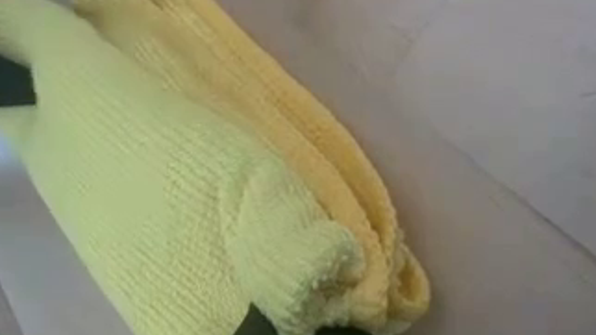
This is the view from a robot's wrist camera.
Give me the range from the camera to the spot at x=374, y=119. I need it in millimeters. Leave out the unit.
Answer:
111
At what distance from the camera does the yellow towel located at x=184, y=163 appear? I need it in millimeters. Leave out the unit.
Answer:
115
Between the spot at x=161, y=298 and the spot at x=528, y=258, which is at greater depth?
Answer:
spot at x=161, y=298
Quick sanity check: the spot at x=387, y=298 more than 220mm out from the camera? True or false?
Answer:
False.
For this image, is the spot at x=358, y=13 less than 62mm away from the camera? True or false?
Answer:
False.
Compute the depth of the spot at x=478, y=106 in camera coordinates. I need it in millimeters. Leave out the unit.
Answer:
100
